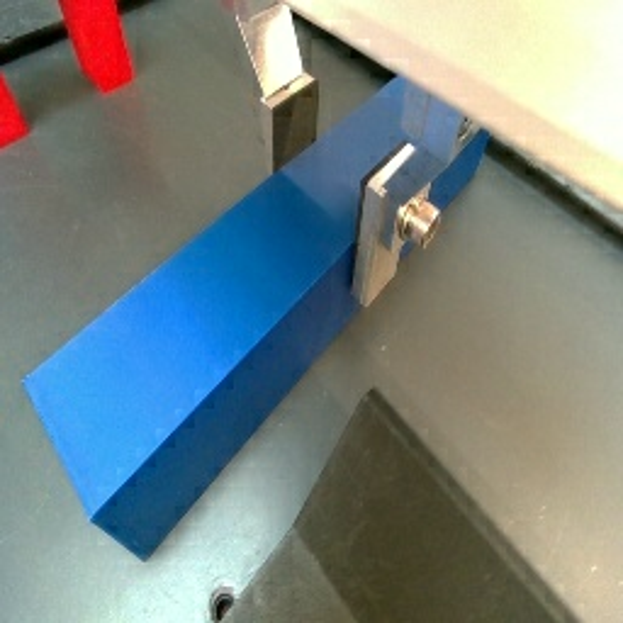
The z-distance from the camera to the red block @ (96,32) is twenty-one centimetres.
